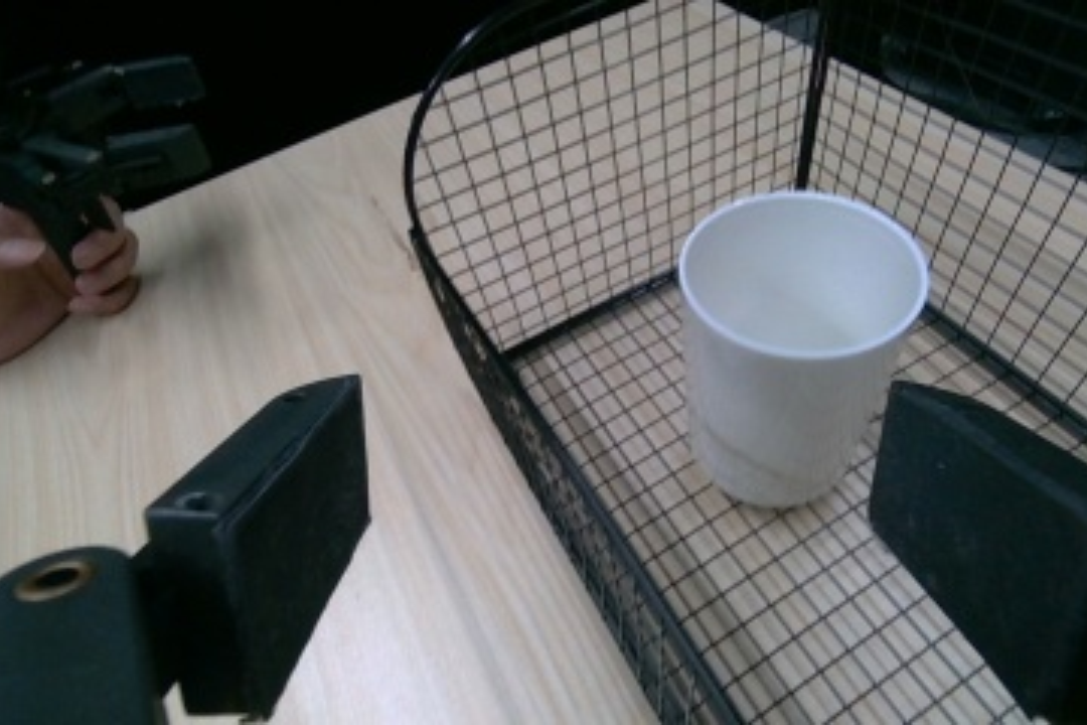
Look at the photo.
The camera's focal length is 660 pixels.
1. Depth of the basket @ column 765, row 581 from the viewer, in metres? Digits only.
0.248
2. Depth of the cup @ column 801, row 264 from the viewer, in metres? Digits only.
0.241
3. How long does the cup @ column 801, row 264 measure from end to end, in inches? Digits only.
4.4
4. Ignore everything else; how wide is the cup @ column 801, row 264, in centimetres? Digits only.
6.1
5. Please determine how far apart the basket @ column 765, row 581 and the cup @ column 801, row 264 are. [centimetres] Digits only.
12.0
